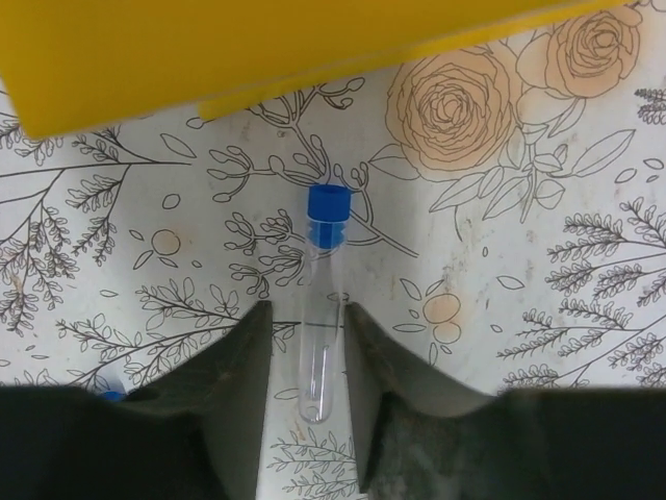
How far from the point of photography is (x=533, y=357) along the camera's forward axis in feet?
0.54

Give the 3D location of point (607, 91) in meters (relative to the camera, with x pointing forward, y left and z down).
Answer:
(0.134, -0.080, -0.046)

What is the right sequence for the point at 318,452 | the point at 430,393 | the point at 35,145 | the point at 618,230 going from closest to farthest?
the point at 430,393, the point at 35,145, the point at 618,230, the point at 318,452

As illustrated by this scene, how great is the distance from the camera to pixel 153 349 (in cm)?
15.4

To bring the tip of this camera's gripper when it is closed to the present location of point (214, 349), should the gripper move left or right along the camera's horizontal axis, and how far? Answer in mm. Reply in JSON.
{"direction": "left", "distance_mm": 18}

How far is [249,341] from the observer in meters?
0.10

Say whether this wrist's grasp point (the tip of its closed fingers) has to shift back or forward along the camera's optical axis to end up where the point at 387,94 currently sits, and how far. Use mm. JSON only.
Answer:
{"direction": "back", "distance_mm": 18}

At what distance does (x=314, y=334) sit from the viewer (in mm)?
156

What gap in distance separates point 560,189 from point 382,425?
110 mm

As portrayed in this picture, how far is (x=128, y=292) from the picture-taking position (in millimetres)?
146

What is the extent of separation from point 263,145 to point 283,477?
130mm

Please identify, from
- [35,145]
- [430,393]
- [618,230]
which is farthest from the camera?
[618,230]

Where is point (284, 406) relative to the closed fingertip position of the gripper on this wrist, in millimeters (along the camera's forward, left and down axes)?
(17, 10, 38)

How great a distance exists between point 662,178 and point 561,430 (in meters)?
0.15

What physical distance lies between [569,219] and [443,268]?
1.67 inches

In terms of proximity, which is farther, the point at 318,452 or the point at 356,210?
the point at 318,452

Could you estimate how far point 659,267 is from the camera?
0.15m

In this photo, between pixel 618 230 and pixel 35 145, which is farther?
pixel 618 230

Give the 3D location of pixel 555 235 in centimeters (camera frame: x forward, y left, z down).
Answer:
(14.9, -7.2, -0.5)

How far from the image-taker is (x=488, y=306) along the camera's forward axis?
156 mm

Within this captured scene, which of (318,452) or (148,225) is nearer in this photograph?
(148,225)

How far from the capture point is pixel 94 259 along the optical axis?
0.465 ft

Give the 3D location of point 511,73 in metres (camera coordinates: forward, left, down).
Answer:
(0.131, -0.051, -0.050)

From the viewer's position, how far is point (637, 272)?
0.15 metres

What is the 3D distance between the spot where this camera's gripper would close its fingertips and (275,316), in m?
0.01

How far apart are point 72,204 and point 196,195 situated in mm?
39

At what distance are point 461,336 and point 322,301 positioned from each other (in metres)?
0.05
